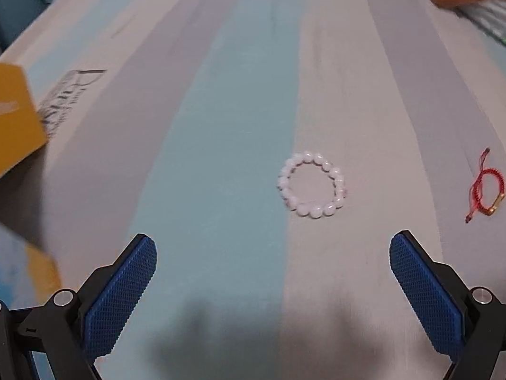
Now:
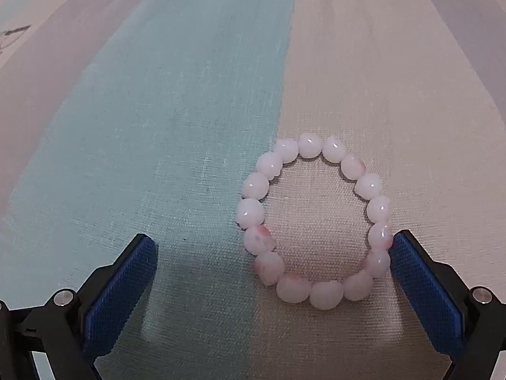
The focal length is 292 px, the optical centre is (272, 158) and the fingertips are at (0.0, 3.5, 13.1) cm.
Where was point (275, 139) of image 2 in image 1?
[292, 153]
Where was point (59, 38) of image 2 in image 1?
[144, 85]
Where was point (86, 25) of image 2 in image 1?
[164, 78]
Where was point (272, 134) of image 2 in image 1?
[290, 151]
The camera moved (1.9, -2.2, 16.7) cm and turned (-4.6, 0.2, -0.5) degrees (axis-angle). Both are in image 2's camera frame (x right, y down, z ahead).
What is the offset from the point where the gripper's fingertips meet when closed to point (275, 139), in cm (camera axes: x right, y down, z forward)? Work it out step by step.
In image 1: (292, 153)
Lens distortion: small
Without the rotation = (292, 153) rotated by (4.6, -0.2, 0.5) degrees = (291, 130)
Shift in x = 291 - 275 = 16 px
Pixels from centre = 291 - 272 = 19 px
Depth = (focal length * move right - pixels from centre * move ahead) / shift = (292 * 1.9 - 19 * 16.7) / 16 = (554.8 - 317.3) / 16 = 237.5 / 16 = 14.8 cm
Right of the camera = (x - centre x) * depth / focal length = (275 - 272) * 14.8 / 292 = 0.2 cm
Down from the camera = (y - centre y) * depth / focal length = (139 - 158) * 14.8 / 292 = -1.0 cm
Offset = (right, down, depth) - fingertips = (0.2, -1.0, 14.8) - (0.0, 3.5, 13.1) = (0.2, -4.5, 1.7) cm
Between the fingers? no
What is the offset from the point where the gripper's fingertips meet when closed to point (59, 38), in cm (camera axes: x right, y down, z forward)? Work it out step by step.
In image 1: (144, 85)
Lens distortion: too large to triangulate
Estimated depth: about 21.0 cm
Right of the camera: about -20.6 cm
Down from the camera: about -11.7 cm
Offset = (right, down, depth) - fingertips = (-20.6, -11.7, 21.0) - (0.0, 3.5, 13.1) = (-20.6, -15.2, 7.9) cm
Between the fingers? no
